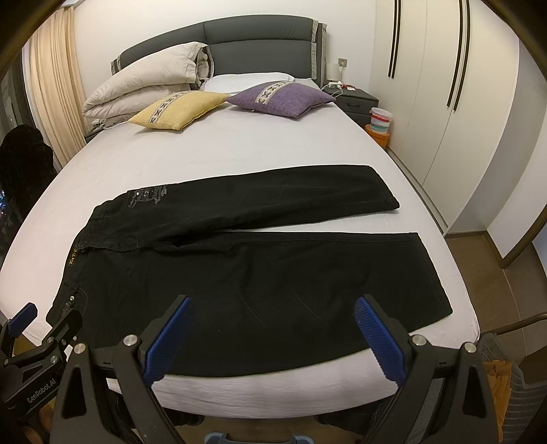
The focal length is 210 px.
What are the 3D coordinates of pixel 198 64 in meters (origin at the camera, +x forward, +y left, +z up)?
(1.225, 0.640, 1.409)

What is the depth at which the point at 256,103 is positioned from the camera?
891 millimetres

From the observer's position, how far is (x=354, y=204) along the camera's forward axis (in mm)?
410

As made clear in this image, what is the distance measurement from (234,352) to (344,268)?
0.21 m

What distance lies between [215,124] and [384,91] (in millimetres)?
1684

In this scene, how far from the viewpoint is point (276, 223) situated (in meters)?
0.38

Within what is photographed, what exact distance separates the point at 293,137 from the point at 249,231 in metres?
0.47

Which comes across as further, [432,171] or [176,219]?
[432,171]

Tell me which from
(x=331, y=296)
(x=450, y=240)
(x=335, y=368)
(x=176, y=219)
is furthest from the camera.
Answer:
(x=450, y=240)

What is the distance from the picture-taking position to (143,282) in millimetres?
304

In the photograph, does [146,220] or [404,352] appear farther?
[146,220]

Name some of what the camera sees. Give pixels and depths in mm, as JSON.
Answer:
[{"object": "pants", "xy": [260, 283], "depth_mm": 306}]

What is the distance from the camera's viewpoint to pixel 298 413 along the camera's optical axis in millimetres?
189

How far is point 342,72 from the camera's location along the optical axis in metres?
1.60

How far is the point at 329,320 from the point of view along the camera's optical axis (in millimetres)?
267

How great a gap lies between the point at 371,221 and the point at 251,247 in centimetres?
24.8

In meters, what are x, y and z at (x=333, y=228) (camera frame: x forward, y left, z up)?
(0.387, -0.109, 0.012)

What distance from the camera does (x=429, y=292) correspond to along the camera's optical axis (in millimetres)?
282
